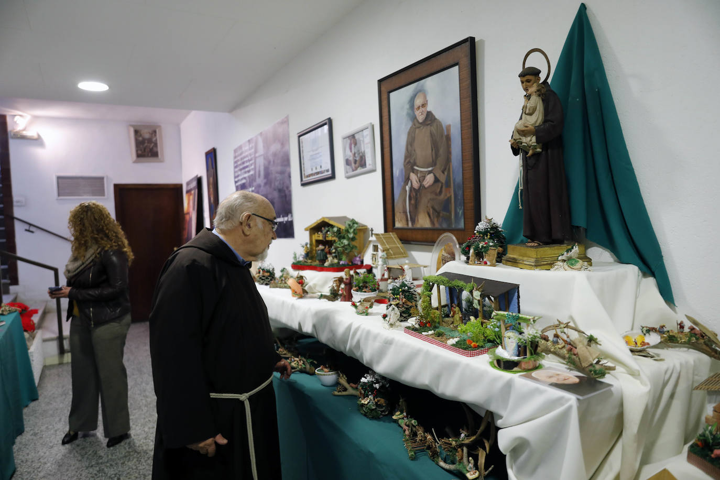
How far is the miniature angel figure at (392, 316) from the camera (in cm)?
192.0
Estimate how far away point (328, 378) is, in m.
2.477
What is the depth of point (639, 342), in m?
1.444
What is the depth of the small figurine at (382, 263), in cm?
265.6
